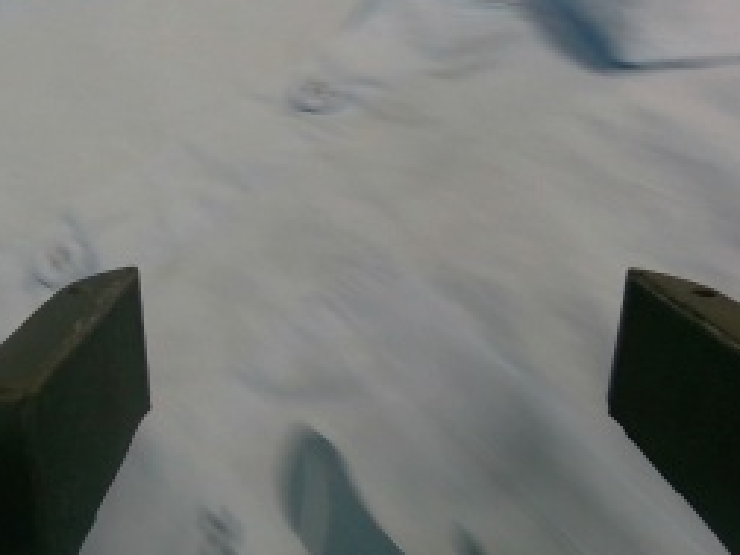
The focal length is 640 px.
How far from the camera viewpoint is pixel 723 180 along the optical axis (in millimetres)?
161

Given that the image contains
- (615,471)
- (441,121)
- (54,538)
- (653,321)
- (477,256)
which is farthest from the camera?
(441,121)

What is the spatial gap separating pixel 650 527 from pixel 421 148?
0.097 meters

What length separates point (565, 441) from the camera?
0.417 feet

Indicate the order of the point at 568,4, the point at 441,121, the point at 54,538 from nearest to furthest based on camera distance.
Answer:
the point at 54,538, the point at 441,121, the point at 568,4

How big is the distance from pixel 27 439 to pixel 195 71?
13.6cm

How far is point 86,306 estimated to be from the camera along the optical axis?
0.257 ft

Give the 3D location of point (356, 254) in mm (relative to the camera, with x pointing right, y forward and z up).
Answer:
(-3, 146, 5)

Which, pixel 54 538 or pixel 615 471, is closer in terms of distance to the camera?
pixel 54 538

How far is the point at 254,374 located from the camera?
5.17 inches

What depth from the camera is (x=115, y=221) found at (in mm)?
148

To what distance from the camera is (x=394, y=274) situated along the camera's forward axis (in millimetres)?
144

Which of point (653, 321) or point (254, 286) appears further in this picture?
point (254, 286)

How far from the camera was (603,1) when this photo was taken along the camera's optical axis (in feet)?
0.634

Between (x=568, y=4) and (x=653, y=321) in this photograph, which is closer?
(x=653, y=321)

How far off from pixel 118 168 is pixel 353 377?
0.264 feet

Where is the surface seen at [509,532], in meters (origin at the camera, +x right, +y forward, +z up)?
(0.025, 0.118, -0.046)

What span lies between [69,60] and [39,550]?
15.3 cm

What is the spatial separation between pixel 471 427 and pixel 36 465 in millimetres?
86

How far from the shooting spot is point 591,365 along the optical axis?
135 millimetres

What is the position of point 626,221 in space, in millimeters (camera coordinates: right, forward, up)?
(60, 154, 13)

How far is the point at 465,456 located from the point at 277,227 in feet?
0.216

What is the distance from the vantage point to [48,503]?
63 mm
